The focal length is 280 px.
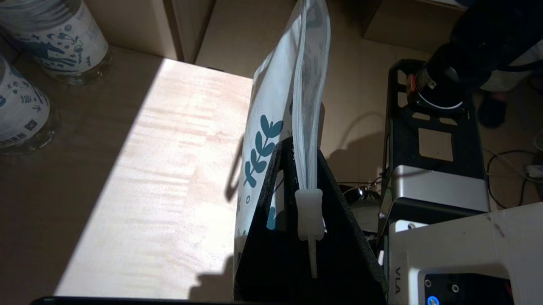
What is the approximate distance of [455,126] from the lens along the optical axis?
0.47m

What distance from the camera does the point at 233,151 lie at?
0.978ft

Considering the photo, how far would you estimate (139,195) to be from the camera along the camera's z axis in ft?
0.88

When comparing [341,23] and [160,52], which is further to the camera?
[341,23]

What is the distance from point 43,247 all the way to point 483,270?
0.39 m

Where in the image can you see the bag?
(292, 84)

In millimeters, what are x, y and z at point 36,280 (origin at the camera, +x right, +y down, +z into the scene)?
(-198, 103, 229)

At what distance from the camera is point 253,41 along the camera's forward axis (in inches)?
54.42

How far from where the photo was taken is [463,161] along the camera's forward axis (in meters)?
0.44

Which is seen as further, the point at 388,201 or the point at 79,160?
the point at 388,201

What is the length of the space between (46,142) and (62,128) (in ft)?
0.07

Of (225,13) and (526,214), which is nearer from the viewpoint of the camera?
(526,214)

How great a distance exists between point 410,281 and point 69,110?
1.432 feet

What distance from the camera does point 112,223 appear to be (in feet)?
0.83

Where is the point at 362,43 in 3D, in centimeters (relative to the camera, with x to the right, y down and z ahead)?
(48.6, -60.9, 147.1)

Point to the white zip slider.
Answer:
[309,212]

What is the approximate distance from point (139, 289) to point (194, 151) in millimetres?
137

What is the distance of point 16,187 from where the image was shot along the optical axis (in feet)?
0.84

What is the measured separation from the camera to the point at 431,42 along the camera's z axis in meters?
1.42
